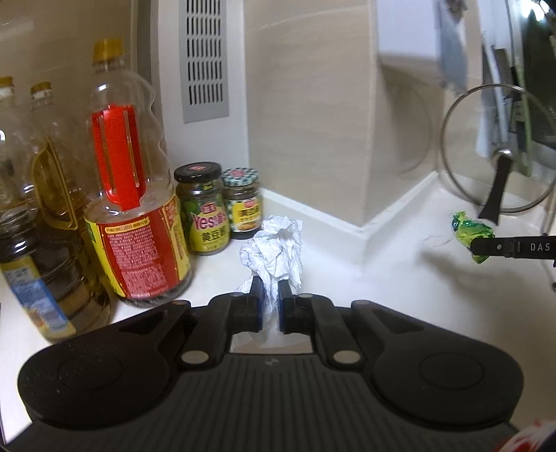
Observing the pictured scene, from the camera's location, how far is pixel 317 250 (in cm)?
37.5

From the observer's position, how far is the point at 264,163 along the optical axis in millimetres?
420

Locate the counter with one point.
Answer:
(400, 278)

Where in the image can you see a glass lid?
[497,150]

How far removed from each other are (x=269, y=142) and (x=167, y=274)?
0.248m

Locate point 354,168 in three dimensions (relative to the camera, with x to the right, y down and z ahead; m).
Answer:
(0.100, -0.061, 0.299)

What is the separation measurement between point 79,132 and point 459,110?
76.6 centimetres

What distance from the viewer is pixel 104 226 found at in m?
0.213

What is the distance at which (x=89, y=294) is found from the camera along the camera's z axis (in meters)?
0.221

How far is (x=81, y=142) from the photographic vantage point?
7.69 inches

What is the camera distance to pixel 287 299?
10.7 cm

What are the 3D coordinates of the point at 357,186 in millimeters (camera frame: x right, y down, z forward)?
(105, -40, 305)

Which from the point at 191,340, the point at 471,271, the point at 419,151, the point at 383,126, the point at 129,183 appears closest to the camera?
the point at 191,340

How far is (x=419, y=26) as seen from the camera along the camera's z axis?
17.1cm

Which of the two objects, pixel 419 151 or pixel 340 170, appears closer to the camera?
pixel 340 170

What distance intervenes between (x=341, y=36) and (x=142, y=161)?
259 mm

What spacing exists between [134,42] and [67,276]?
1.291 ft

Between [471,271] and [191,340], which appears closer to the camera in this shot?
[191,340]

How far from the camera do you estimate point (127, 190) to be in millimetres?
212
